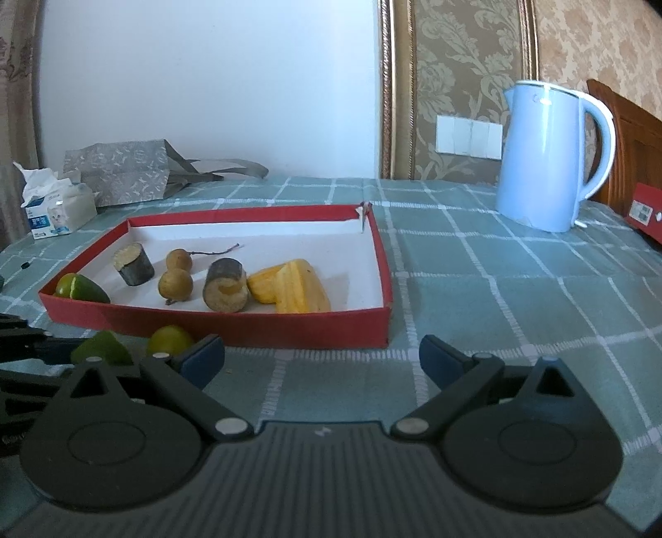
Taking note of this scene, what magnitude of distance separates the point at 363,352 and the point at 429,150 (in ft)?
1.956

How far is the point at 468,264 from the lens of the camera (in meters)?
0.302

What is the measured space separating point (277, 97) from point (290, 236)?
1.736 feet

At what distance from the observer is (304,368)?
0.619 feet

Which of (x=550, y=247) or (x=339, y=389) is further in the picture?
(x=550, y=247)

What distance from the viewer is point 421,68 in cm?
56.5

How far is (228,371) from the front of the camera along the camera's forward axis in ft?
0.606

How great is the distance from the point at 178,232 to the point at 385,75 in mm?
532

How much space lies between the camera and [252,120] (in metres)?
0.732

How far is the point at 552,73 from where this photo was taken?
21.35 inches

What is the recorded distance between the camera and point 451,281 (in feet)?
0.899

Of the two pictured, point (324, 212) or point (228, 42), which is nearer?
point (324, 212)

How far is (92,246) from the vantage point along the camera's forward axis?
0.287 metres

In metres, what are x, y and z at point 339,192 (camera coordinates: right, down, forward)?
(0.031, -0.123, 0.533)

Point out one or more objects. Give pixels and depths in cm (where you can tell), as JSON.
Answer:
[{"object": "red lid", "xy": [648, 211]}, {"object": "pale blue kettle", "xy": [546, 157], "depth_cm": 35.5}, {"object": "tissue pack", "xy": [58, 211], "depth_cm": 39.3}, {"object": "grey paper bag", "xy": [120, 174], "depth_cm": 50.3}, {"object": "chunk", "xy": [101, 352]}]

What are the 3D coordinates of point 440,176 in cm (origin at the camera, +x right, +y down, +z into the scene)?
(28.4, -20.4, 67.7)

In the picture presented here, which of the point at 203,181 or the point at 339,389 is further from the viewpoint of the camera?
the point at 203,181

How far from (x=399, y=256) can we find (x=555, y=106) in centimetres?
35.0
